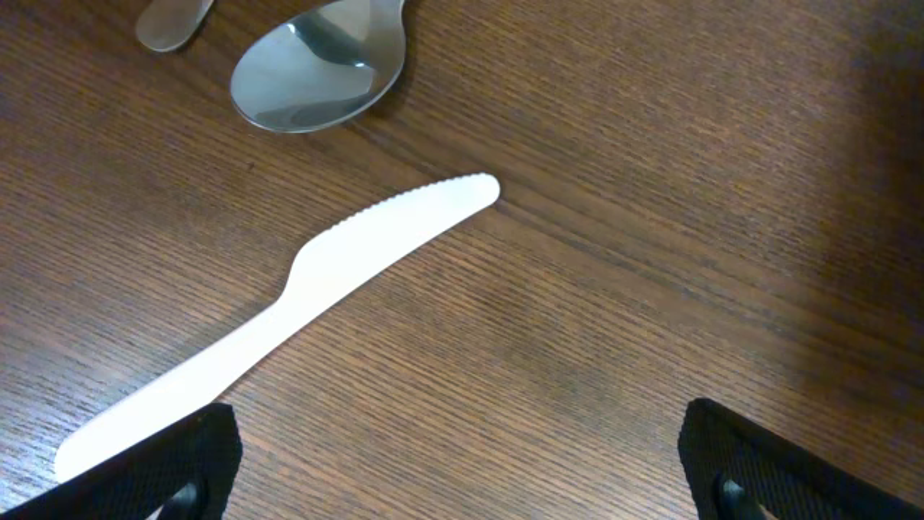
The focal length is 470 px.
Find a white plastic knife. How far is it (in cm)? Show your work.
Pixel: (367, 243)
Opposite edges: (55, 465), (464, 177)
Size in the image = √((464 - 55)² + (465 - 177)²) = 500 px
True size ≈ 17.1 cm
Distance = focal length × true size / size in the image = 470 × 17.1 / 500 = 16.1 cm
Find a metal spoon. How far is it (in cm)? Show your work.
Pixel: (319, 70)
Opposite edges: (232, 99), (405, 37)
Size in the image = √((405 - 232)² + (99 - 37)²) = 184 px
True size ≈ 6.0 cm
Distance = focal length × true size / size in the image = 470 × 6.0 / 184 = 15.3 cm
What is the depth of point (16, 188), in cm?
16.5
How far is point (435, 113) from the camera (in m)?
0.166
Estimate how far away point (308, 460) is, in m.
0.159
